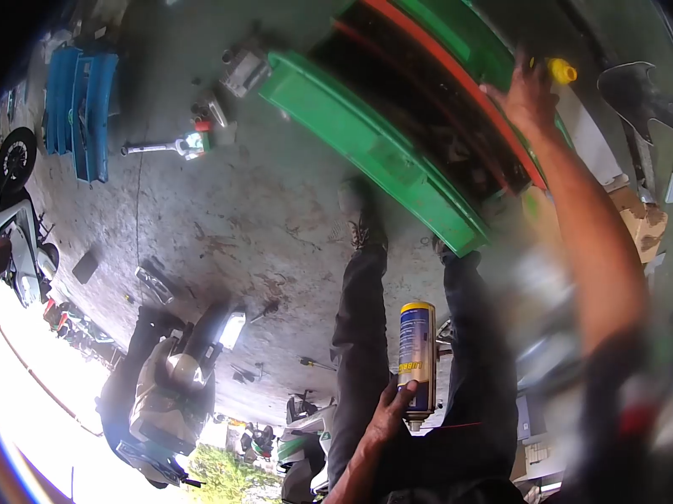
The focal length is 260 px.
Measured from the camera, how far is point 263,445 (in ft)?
14.301

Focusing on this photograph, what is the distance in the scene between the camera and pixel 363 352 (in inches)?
19.15

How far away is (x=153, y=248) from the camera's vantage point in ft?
3.553

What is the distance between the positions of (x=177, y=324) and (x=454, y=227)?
1913mm

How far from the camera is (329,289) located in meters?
1.079

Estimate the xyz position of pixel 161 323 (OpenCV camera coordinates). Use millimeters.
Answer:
(-1326, 513, 1558)

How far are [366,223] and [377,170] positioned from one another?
253 millimetres

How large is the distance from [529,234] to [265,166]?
2.797ft

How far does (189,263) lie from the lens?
3.656 feet

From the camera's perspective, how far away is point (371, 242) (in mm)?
682

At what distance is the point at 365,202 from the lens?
2.277 feet

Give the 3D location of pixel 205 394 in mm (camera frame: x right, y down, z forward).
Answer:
(-628, 649, 958)

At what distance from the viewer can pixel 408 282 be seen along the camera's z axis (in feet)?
3.006

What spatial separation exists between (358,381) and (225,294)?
3.233 ft

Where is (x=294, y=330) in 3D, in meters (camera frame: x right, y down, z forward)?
(-0.237, 0.426, 1.363)

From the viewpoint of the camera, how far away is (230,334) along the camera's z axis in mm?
1524

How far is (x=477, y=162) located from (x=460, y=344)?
0.450m
